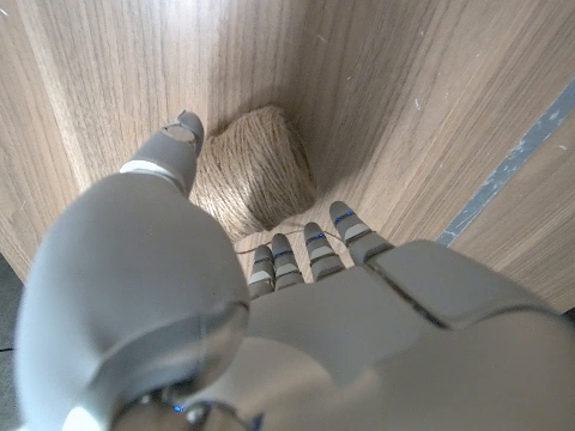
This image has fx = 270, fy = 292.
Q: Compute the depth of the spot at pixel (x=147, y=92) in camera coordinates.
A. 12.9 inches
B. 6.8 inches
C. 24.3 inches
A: B
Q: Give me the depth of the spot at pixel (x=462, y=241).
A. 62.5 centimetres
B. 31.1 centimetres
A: B
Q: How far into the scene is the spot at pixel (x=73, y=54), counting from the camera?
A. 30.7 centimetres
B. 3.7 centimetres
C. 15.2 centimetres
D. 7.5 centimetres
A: C
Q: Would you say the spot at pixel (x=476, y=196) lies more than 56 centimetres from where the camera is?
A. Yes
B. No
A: B
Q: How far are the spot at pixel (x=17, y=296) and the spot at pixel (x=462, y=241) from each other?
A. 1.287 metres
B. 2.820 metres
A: A
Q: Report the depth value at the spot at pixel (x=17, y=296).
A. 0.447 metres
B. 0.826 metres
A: B
